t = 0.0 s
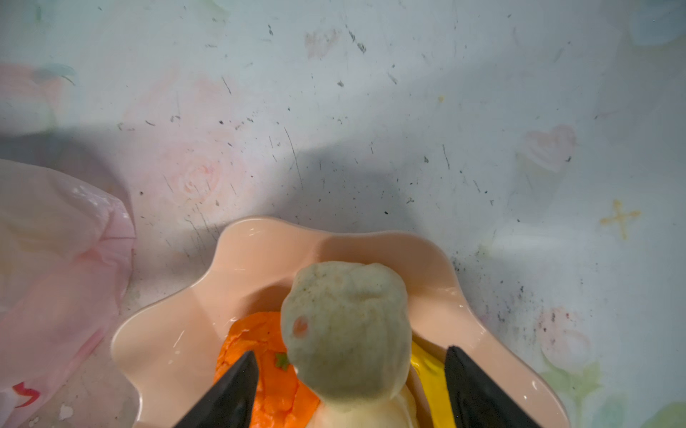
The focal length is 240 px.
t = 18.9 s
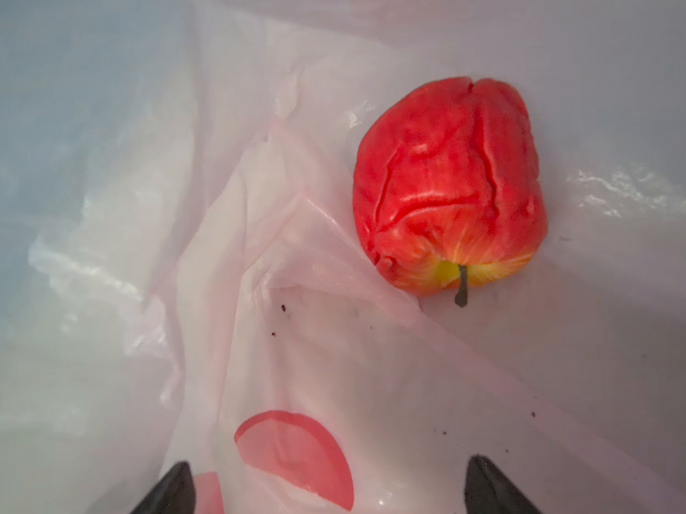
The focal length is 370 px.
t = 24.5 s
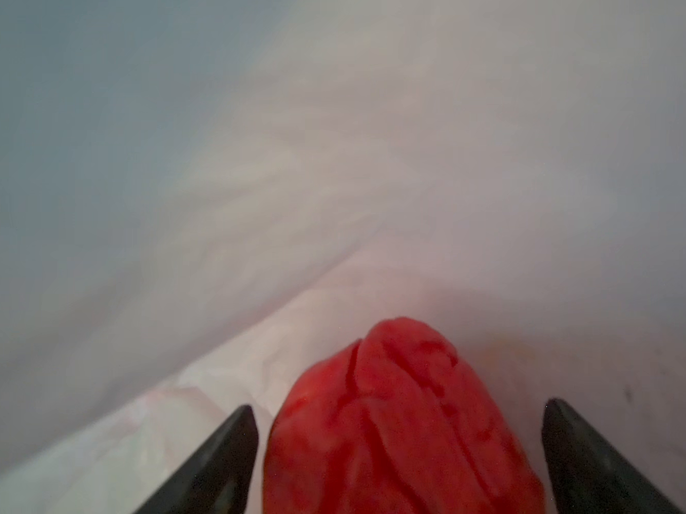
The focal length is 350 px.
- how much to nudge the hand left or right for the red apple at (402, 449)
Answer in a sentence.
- The left-right offset of the red apple at (402, 449) with respect to the end effector is 0.2 cm to the right.
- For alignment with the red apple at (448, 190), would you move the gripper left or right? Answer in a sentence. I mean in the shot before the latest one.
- To bring the tool in line with the red apple at (448, 190), nudge it right.
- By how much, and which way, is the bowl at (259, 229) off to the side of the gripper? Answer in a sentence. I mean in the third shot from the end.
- Measured left/right from the fingertips, the bowl at (259, 229) sits 4.8 cm to the left.
